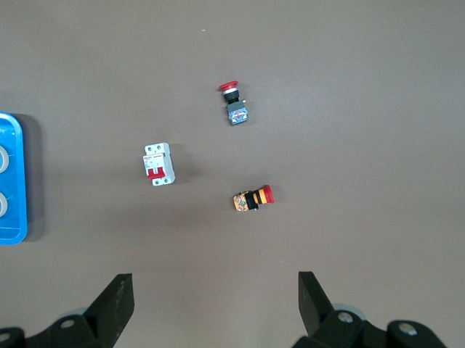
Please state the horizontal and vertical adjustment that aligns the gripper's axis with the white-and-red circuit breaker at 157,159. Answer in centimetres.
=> You'd move 12.3 centimetres to the left and 4.7 centimetres up.
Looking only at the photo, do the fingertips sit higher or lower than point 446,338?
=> In the photo, the fingertips appear higher than point 446,338.
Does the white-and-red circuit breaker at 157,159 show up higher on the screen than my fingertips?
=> Yes.
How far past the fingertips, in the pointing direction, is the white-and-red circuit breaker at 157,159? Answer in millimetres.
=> Close to 347 millimetres.
